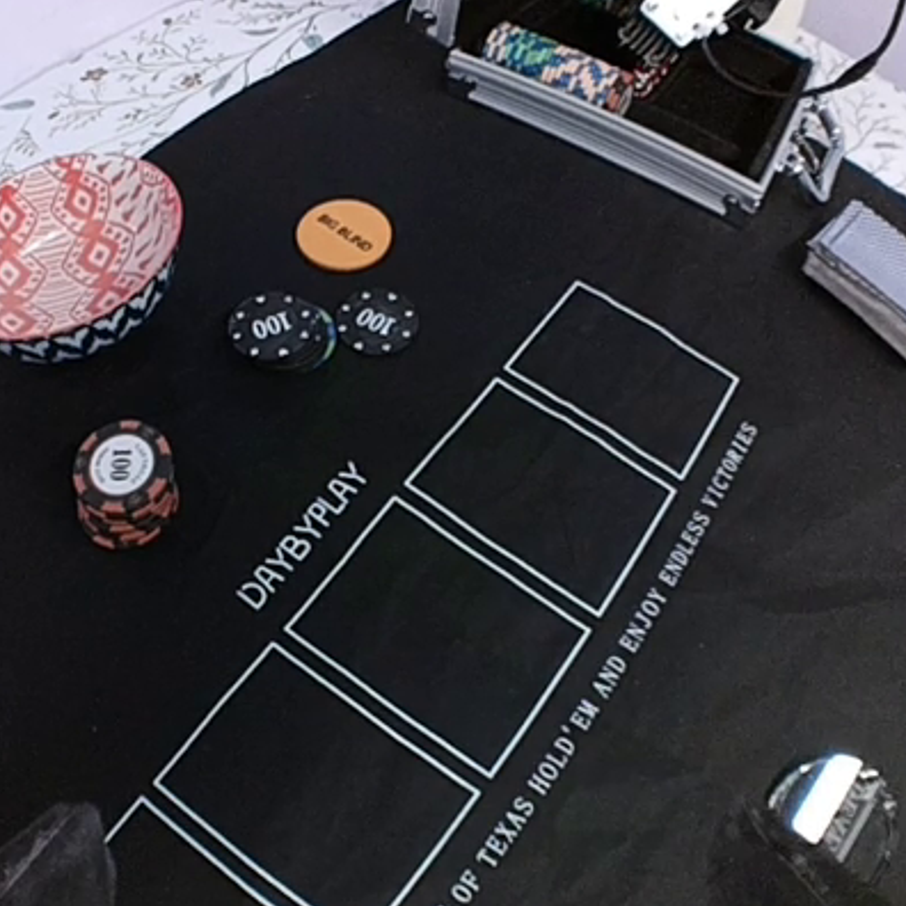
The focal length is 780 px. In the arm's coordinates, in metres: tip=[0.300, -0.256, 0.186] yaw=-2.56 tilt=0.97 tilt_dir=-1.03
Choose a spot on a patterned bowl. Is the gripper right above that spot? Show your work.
Patterned bowl: at (56, 264)
Where the gripper would land: (378, 863)
Error right in the picture ≈ -0.168 m
Error up in the picture ≈ 0.262 m
Picture right, in the arm's axes = (cos(yaw), sin(yaw)) = (cos(-2.56), sin(-2.56)) = (-0.836, -0.549)
Picture up, in the arm's axes = (-sin(yaw), cos(yaw)) = (0.549, -0.836)
Move = error right * picture right + error up * picture up = -0.168 * (-0.836, -0.549) + 0.262 * (0.549, -0.836) = (0.284, -0.127) m
Goal = tip + move = (0.300, -0.256) + (0.284, -0.127) = (0.584, -0.383) m
Length of the move = sqrt(0.284^2 + (-0.127)^2) = 0.311 m
Lined up (within 0.02 m)? 0.311 >= 0.02, so no
